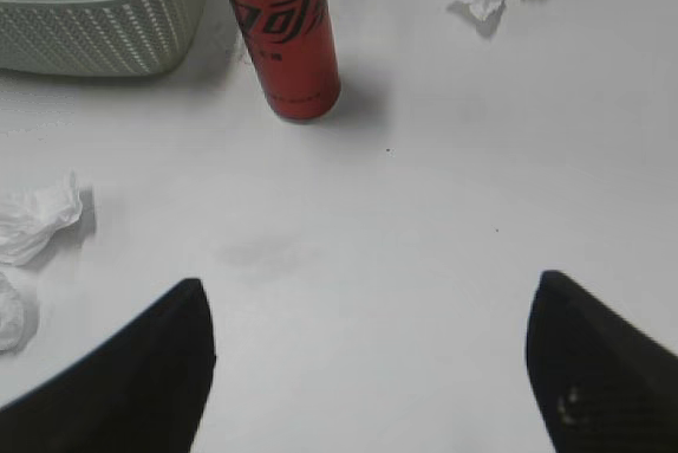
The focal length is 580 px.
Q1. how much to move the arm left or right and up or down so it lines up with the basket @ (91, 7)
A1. Left 167 millimeters, then up 33 millimeters.

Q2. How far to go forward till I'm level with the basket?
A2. 279 millimeters.

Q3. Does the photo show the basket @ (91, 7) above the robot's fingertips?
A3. Yes.

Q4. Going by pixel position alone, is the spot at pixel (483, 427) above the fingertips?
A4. No.

